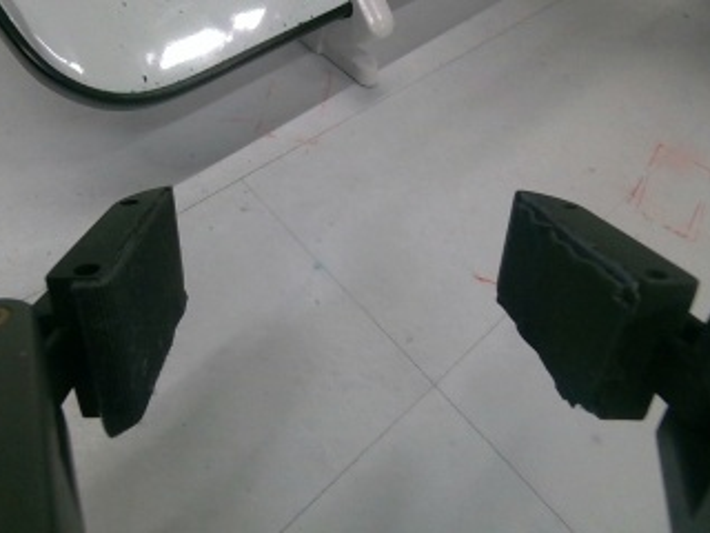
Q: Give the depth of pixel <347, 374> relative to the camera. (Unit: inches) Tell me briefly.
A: From the viewpoint of this photo, pixel <347, 374> is 5.4 in away.
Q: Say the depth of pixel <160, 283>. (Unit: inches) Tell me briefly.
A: Pixel <160, 283> appears at a camera distance of 3.7 in.
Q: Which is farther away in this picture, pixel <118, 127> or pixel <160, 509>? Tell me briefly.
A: Ranking pixel <118, 127> and pixel <160, 509> by depth, the farther comes out as pixel <118, 127>.
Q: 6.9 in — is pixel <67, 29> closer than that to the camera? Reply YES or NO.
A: YES
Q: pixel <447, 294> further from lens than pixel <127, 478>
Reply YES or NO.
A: YES
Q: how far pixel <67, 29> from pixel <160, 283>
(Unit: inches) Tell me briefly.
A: The actual distance between pixel <67, 29> and pixel <160, 283> is close to 3.2 in.
